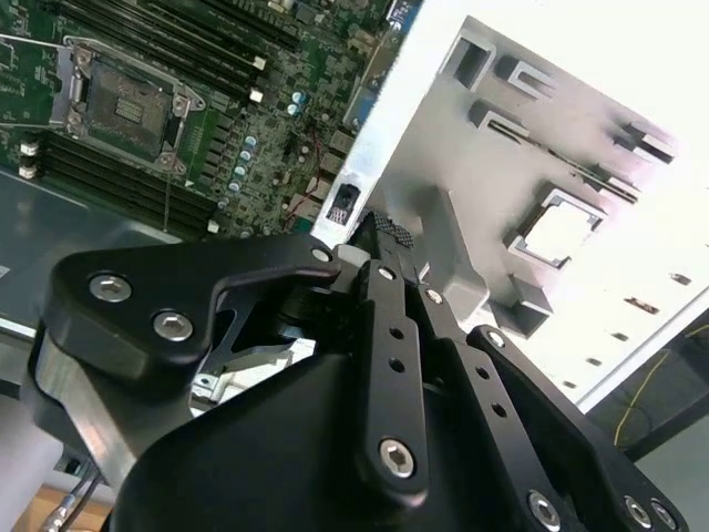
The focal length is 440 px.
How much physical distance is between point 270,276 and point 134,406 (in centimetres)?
4.0

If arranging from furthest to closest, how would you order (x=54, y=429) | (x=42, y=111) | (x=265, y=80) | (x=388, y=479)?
(x=42, y=111) > (x=265, y=80) > (x=54, y=429) > (x=388, y=479)

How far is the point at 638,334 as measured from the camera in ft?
1.461

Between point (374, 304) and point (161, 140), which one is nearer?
point (374, 304)

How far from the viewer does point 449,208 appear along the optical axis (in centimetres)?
33.1

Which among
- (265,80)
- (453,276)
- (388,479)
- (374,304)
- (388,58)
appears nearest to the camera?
(388,479)

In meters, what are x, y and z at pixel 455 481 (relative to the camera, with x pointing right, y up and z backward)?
(0.017, -0.037, -0.073)

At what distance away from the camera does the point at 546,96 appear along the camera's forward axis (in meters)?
0.302

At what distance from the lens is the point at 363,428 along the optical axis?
6.6 centimetres

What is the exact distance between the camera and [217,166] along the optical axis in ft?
1.144

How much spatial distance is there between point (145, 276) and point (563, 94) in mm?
335

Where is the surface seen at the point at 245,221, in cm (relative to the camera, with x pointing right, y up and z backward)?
(-9.2, 3.6, -37.5)

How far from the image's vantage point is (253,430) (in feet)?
0.220

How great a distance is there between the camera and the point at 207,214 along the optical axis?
370 millimetres

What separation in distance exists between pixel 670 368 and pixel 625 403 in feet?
0.708

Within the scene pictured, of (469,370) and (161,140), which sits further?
(161,140)

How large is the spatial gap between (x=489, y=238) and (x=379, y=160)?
0.752 ft

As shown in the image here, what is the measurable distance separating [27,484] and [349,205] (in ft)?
1.311

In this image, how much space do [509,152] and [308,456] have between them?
0.329 meters

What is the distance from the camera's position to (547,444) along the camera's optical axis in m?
0.100

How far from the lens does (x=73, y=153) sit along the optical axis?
346 millimetres

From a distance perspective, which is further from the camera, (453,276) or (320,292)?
(453,276)

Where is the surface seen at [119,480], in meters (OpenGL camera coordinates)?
(-0.034, -0.032, -0.063)
